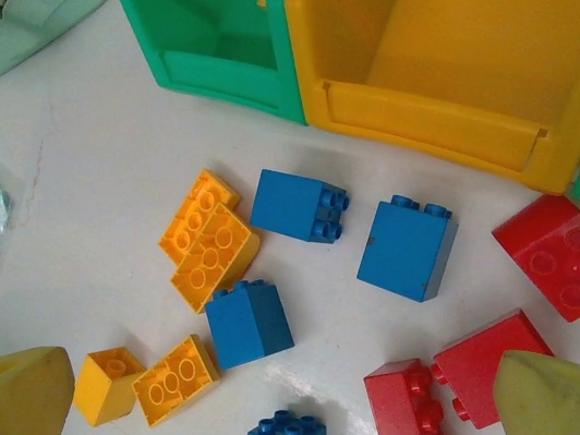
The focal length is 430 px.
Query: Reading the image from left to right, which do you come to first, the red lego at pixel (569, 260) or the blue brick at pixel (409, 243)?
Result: The blue brick
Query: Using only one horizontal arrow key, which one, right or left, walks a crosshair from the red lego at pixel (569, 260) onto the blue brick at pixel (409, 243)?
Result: Left
